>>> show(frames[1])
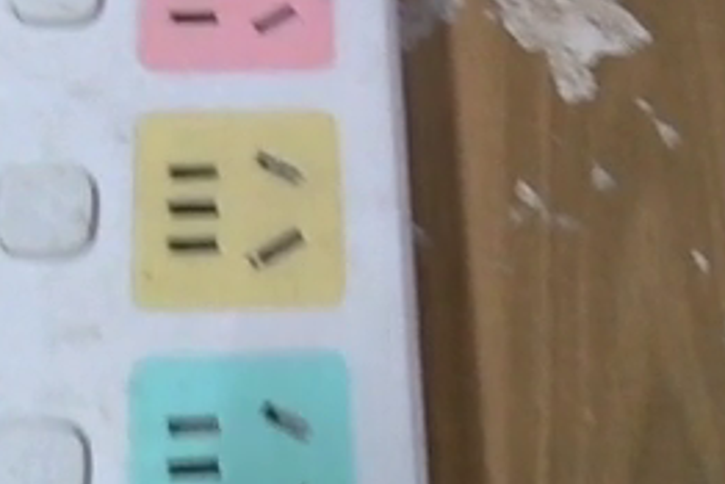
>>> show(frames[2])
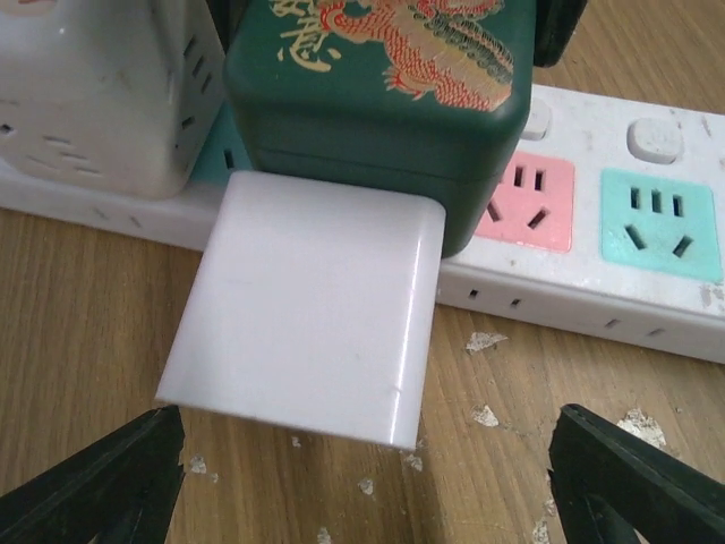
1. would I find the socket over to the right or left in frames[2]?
right
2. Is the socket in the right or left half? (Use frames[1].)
left
